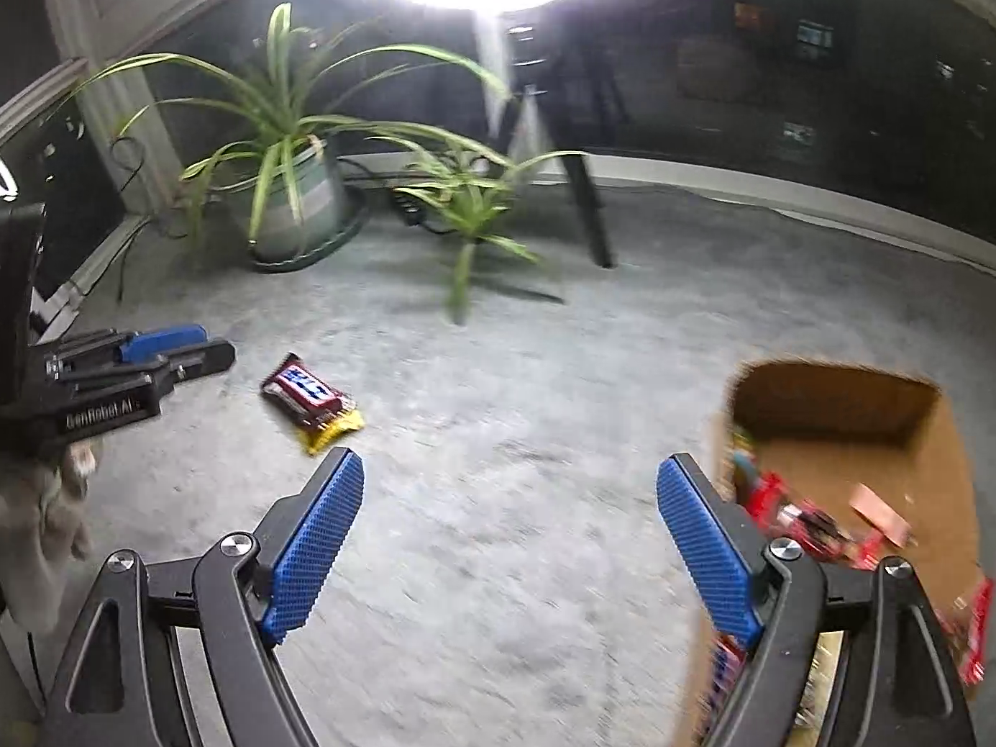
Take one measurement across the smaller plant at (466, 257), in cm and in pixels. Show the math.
Real size ≈ 14.0 cm
Edge pixels: (461, 323), (476, 148)
Apparent size = √((476 - 461)² + (323 - 148)²) = 176 px
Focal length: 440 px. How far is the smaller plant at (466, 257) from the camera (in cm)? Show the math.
Depth = focal length × real size / apparent size = 440 × 14.0 / 176 = 35.0 cm
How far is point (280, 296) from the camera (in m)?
0.404
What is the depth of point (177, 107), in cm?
55.0
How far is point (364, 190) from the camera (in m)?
0.521
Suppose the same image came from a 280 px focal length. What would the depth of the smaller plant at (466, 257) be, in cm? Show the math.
Depth = focal length × real size / apparent size = 280 × 14.0 / 176 = 22.3 cm
